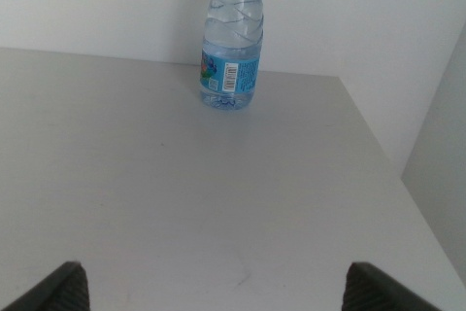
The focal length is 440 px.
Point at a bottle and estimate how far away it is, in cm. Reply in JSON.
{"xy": [232, 32], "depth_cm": 47.2}
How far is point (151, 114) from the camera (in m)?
0.51
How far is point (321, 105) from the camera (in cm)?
56.6
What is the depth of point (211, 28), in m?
0.48
